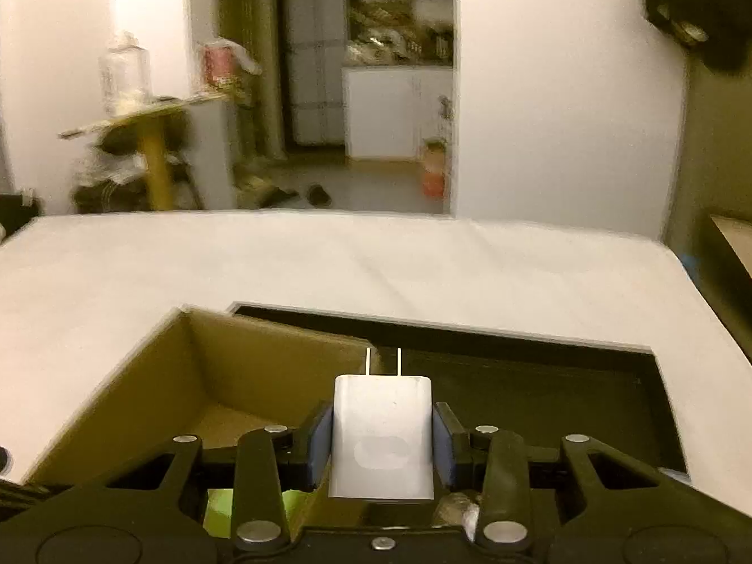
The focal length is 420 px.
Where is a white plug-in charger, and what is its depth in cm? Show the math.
Pixel: (383, 437)
Edge pixels: (380, 500), (387, 375)
Apparent span = √((387 - 380)² + (500 - 375)²) = 125 px
True span ≈ 3.8 cm
Distance from the camera = focal length · true span / apparent span = 420 · 3.8 / 125 = 12.8 cm
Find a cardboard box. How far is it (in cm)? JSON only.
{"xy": [280, 354], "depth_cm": 26.7}
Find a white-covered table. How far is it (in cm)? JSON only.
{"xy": [315, 259], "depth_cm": 57.4}
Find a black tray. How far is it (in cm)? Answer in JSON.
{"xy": [539, 389], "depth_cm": 33.2}
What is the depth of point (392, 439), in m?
0.120
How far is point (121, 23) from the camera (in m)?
1.298
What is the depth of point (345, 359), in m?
0.250
